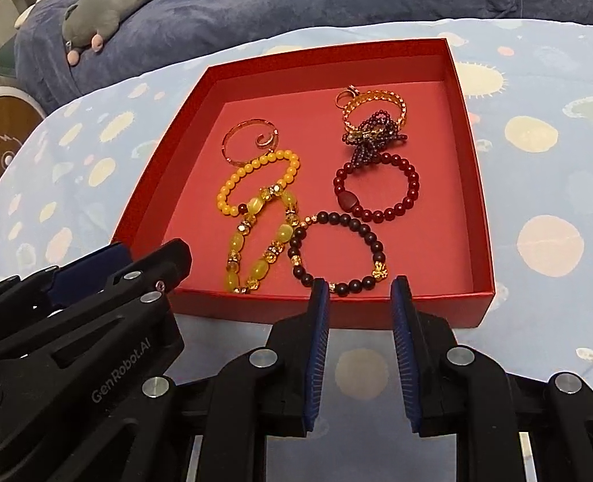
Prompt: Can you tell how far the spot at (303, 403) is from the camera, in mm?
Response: Around 73 millimetres

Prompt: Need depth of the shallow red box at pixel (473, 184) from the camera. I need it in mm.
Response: Around 186 millimetres

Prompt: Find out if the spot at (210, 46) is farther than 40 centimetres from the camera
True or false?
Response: True

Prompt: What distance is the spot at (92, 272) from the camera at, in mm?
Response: Around 155 millimetres

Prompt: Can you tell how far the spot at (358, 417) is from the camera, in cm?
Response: Around 17.6 centimetres

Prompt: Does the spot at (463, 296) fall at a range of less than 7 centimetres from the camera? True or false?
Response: False

